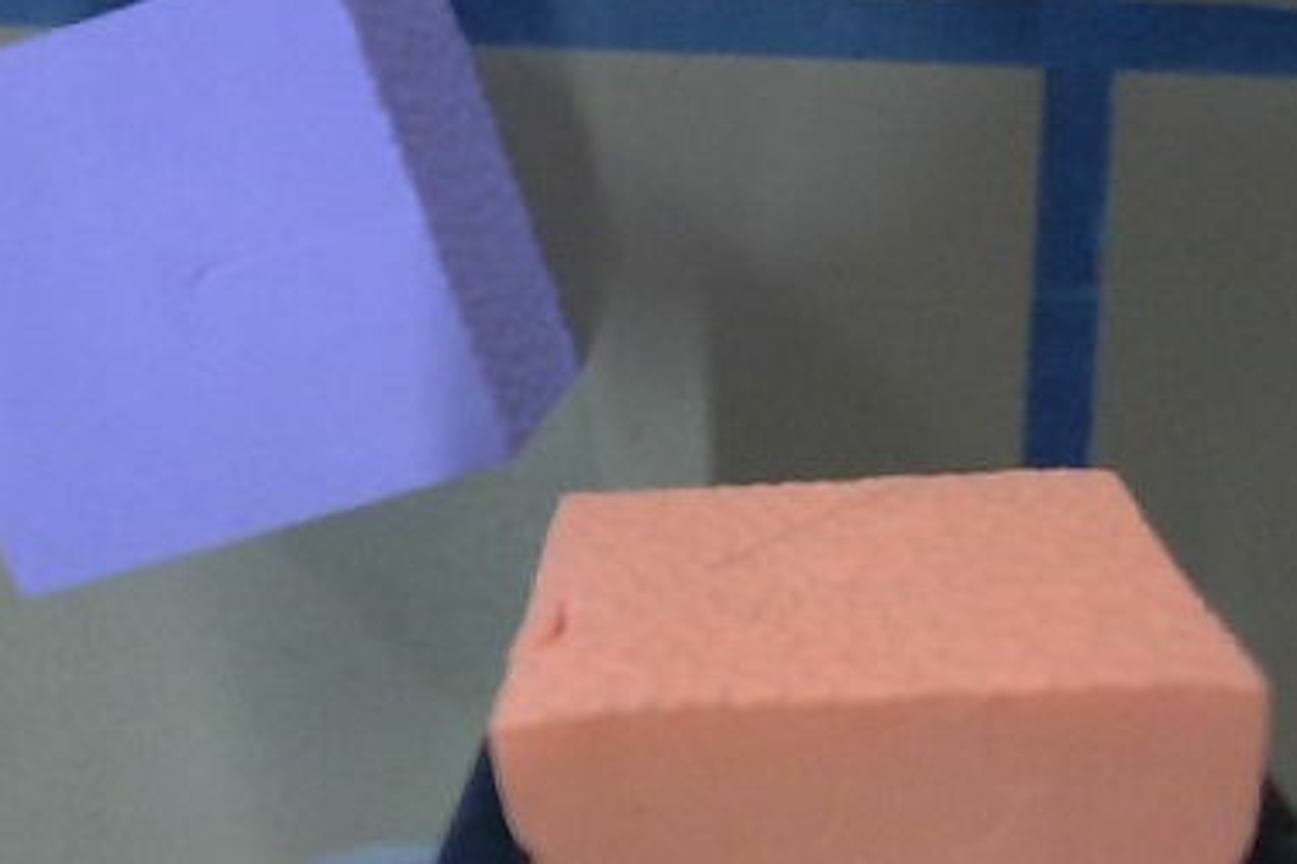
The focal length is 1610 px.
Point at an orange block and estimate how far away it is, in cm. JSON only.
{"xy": [885, 765], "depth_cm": 11.7}
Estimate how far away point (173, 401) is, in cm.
17.7
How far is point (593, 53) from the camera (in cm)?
22.9
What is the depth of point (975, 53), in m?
0.226
